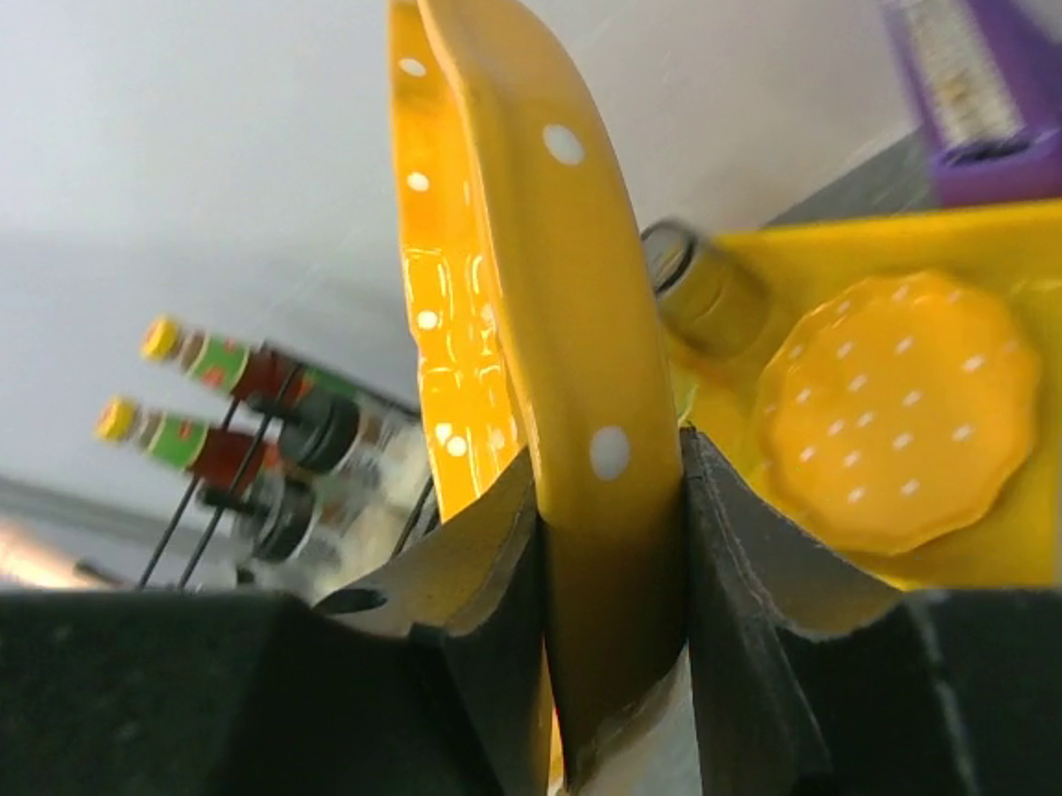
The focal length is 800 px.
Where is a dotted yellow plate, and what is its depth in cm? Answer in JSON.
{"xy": [902, 372], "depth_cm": 54.8}
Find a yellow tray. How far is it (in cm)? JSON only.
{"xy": [1061, 255], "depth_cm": 49.1}
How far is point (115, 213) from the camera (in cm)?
62.1
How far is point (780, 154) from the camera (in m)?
0.647
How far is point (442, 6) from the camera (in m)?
0.119
